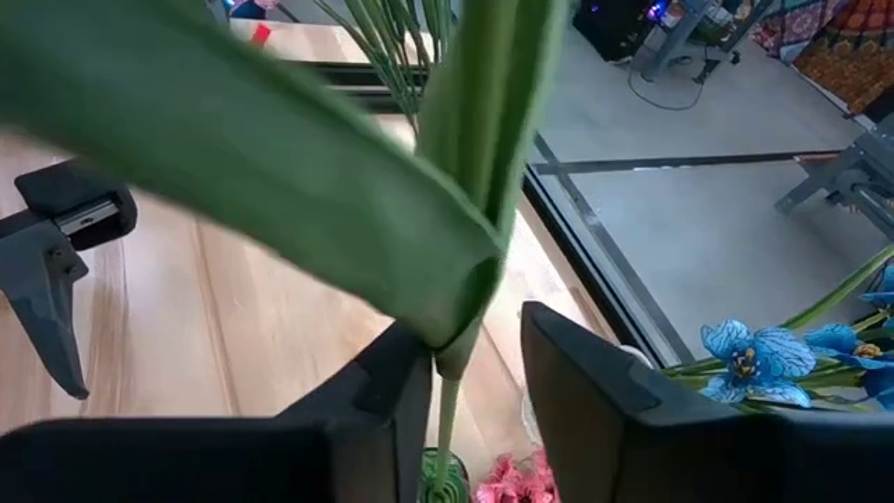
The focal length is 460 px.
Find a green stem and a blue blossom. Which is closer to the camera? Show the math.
Green stem: at (830, 302), depth ≈ 21.2 cm
Blue blossom: at (768, 358), depth ≈ 13.8 cm
Comparison: 13.8 < 21.2
Closer: blue blossom
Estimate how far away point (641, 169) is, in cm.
225.7
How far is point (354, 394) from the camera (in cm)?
6.3
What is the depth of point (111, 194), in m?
0.233
